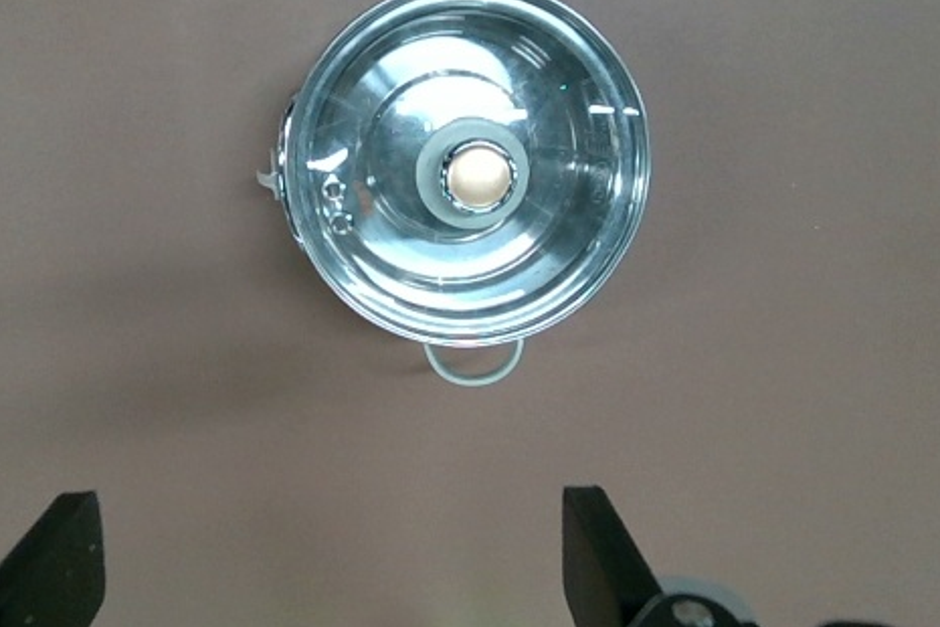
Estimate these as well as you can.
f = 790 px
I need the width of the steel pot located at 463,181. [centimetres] 24.5
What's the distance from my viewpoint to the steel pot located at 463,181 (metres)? 0.467
